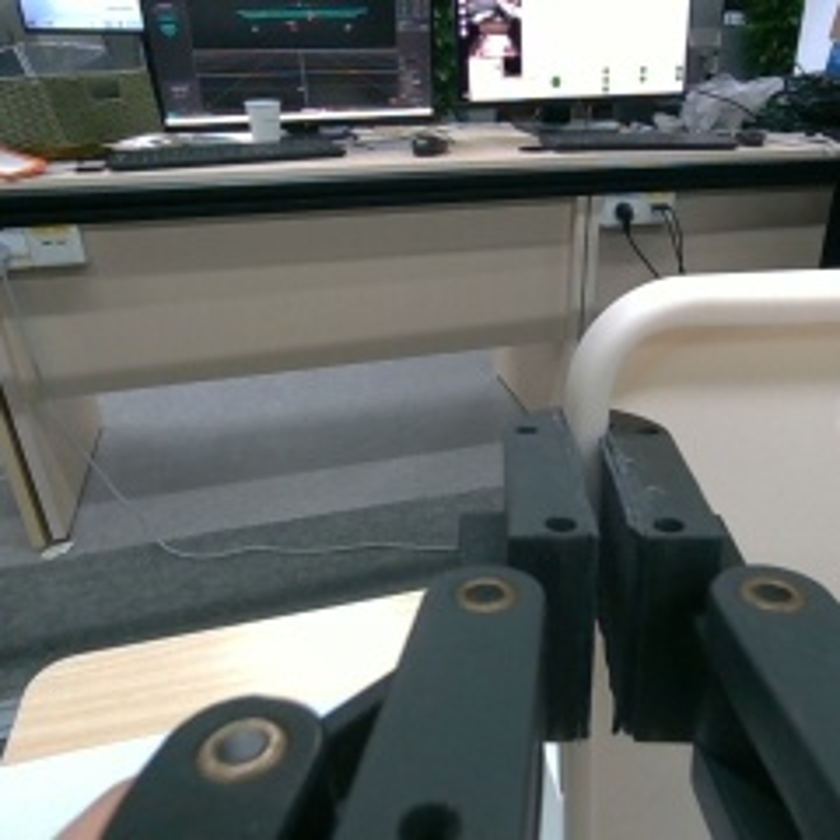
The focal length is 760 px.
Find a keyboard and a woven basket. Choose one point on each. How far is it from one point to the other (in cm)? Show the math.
Keyboard: at (204, 152), depth ≈ 145.7 cm
Woven basket: at (47, 113), depth ≈ 134.1 cm
Difference across the image ≈ 23.6 cm
Depth difference = 145.7 - 134.1 = 11.6 cm
Total distance = sqrt(difference across the image^2 + depth difference^2) = sqrt(23.6^2 + 11.6^2) = 26.3 cm
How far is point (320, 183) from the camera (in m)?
1.022
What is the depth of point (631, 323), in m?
0.117
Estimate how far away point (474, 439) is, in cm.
205.6
